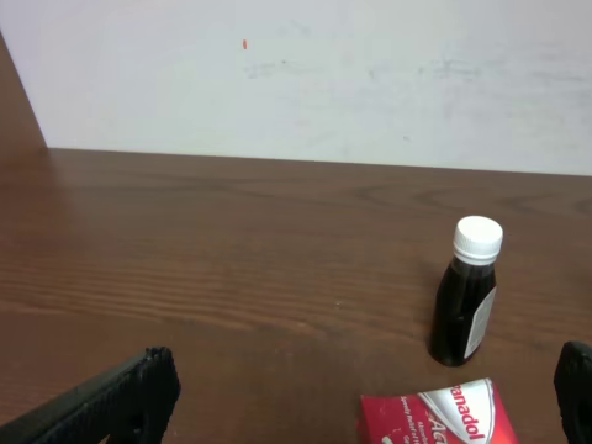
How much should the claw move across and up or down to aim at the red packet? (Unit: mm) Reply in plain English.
Go 54 millimeters right and 127 millimeters down.
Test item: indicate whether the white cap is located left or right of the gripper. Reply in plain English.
Hmm, right.
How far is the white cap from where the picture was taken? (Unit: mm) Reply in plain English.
The depth is 256 millimeters.
